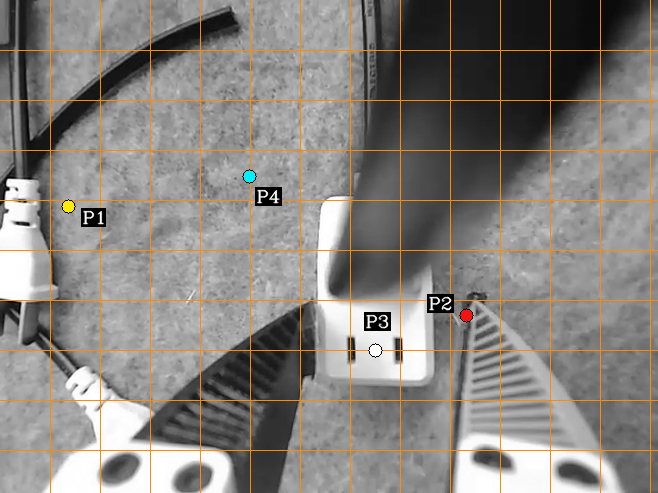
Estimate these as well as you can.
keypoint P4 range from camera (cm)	14.1
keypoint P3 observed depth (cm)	12.0
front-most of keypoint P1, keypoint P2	keypoint P2
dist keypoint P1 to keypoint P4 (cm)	6.2
